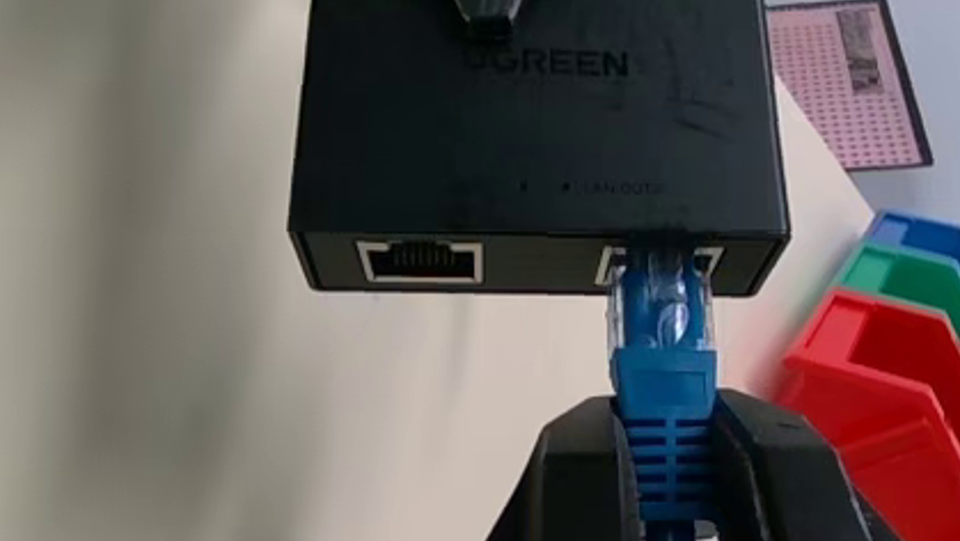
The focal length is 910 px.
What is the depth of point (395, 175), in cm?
10.9
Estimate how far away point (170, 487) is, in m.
0.18
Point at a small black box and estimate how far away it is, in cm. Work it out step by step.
Location: (463, 163)
Endpoints: (304, 98), (776, 119)
Size in the image = sqrt((776 - 304)**2 + (119 - 98)**2) = 472 px
Physical size ~ 6.0 cm
Distance from the camera = focal length * physical size / size in the image = 910 * 6.0 / 472 = 11.6 cm
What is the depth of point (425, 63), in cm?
11.5
